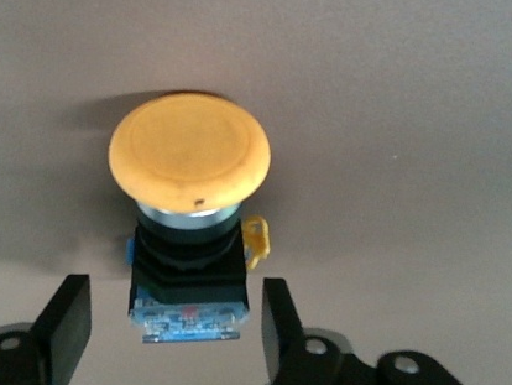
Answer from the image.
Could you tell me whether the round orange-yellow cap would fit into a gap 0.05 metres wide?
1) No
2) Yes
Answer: 2
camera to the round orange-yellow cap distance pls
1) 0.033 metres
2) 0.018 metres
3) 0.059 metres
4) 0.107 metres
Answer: 4
